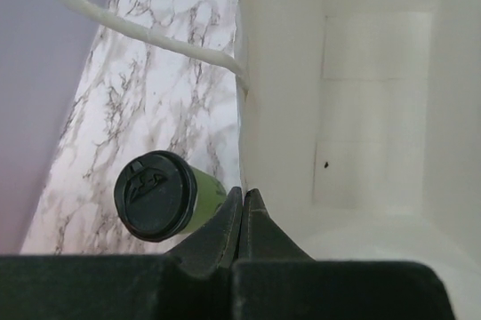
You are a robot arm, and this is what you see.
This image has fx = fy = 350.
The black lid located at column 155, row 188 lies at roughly 0.336 m from the camera.
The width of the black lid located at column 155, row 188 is 0.084 m.
